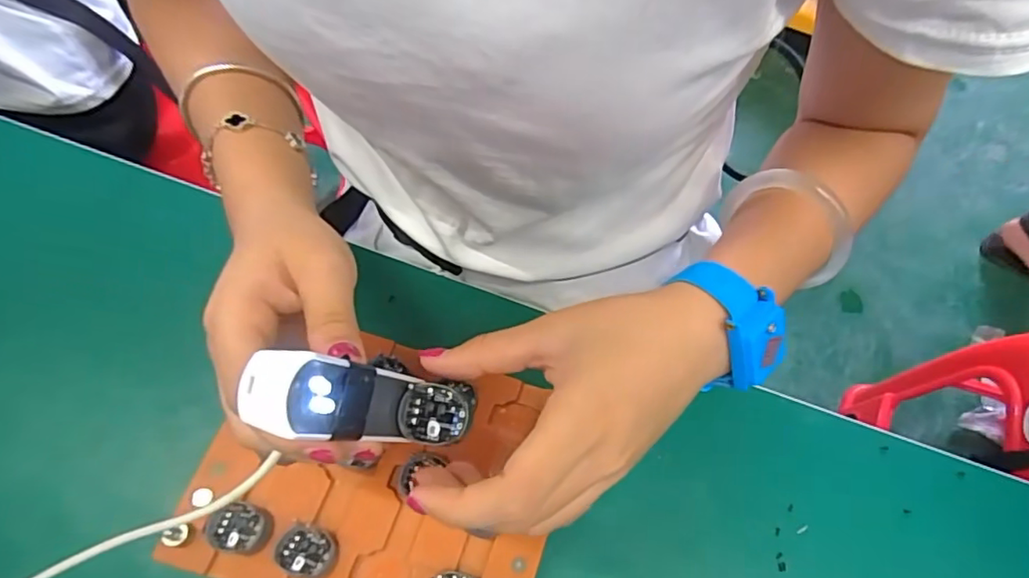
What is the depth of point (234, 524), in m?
0.29
